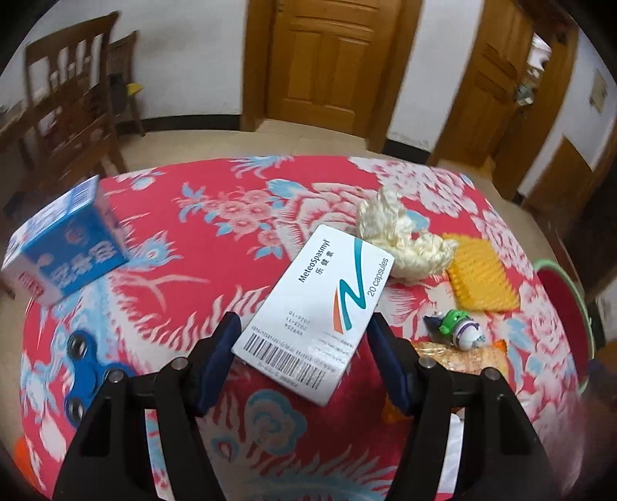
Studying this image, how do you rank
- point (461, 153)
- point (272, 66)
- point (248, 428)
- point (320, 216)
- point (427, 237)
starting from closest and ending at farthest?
1. point (248, 428)
2. point (427, 237)
3. point (320, 216)
4. point (272, 66)
5. point (461, 153)

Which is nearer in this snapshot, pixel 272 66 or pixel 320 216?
pixel 320 216

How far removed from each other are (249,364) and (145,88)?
2.048 metres

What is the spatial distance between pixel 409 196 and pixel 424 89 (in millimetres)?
1404

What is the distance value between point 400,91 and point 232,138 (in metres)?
1.132

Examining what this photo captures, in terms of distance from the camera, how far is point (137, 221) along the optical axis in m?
0.175

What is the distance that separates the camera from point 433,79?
0.990m

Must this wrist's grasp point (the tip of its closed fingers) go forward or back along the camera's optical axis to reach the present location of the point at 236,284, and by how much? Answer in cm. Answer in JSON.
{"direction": "forward", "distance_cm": 2.1}

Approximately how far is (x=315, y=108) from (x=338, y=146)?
39.3 cm

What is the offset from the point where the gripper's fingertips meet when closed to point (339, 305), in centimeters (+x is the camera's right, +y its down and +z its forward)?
(1.6, -1.1, -2.0)

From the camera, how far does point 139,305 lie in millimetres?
131

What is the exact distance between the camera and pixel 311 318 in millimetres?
106

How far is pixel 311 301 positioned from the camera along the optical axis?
0.111 meters

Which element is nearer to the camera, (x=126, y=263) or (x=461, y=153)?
(x=126, y=263)

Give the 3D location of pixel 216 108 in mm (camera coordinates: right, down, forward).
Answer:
(-623, -1024, 1348)

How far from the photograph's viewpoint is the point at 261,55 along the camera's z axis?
1.145 m

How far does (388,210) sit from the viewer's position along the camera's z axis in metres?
0.139

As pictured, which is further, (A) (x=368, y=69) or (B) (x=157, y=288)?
(A) (x=368, y=69)

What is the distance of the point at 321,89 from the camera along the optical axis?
4.555ft

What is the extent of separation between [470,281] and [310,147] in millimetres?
1438

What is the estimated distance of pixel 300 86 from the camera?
1.394 metres

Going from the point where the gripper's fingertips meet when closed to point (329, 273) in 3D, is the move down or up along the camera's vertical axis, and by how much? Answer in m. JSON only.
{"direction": "up", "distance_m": 0.025}

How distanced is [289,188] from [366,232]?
0.343 feet

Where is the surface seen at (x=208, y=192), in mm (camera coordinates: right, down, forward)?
(-92, -59, 205)

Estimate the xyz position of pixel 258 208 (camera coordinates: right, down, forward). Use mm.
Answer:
(-41, -40, 198)

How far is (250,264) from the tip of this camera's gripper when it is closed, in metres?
0.058

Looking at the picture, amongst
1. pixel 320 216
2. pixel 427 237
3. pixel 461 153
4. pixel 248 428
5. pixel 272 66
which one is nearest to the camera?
pixel 248 428
